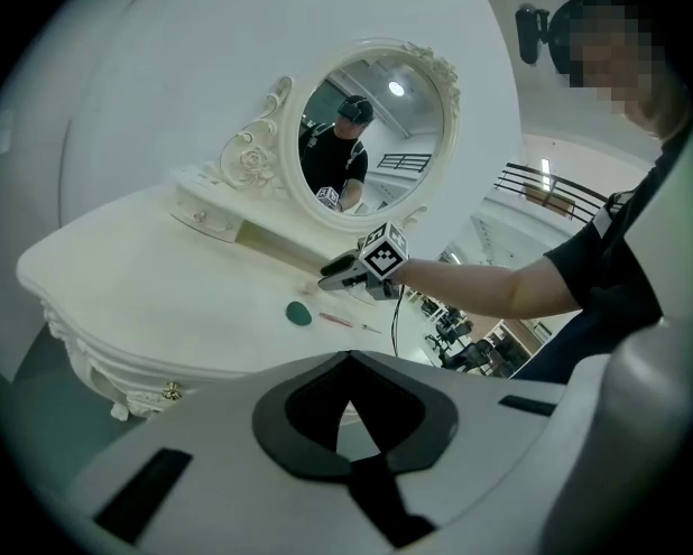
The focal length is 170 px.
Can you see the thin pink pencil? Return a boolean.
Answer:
True
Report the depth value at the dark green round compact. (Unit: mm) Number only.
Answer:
330
